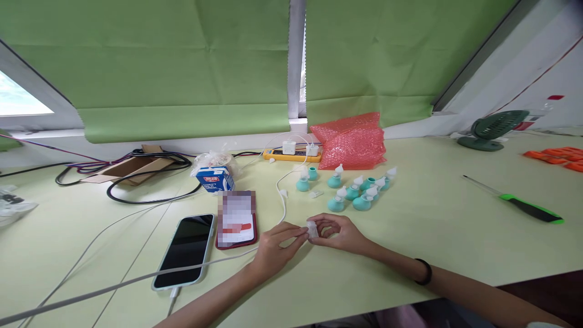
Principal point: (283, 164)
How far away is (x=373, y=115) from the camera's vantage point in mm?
510

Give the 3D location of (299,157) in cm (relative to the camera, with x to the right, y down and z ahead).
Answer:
(5.7, -3.3, 50.6)

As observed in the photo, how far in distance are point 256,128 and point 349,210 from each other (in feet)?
1.54

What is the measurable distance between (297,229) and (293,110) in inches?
21.96

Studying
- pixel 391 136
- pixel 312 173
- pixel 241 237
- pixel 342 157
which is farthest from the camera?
pixel 391 136

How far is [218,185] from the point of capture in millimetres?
370

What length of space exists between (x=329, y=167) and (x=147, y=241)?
1.696 feet

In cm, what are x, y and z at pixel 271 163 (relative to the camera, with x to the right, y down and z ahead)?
(-4.3, -0.6, 53.0)

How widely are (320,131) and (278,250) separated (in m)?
0.48

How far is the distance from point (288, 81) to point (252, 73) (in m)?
0.12

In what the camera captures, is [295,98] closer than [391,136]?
Yes

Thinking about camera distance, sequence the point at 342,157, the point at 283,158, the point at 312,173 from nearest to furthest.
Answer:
the point at 312,173
the point at 342,157
the point at 283,158

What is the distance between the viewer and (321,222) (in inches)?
11.36

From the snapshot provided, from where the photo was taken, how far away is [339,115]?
0.55 metres

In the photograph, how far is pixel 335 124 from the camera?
54.4cm

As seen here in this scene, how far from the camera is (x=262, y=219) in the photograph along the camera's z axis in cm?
33.8

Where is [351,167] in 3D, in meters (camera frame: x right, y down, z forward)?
(0.228, 0.013, 0.487)

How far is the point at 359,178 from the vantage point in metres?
0.34

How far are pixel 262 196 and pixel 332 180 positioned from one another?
20.6 centimetres

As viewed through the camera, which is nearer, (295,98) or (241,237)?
(241,237)

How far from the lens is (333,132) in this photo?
516 millimetres

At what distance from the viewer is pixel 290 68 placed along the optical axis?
0.47 metres

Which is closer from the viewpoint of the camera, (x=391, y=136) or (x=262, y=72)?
(x=262, y=72)
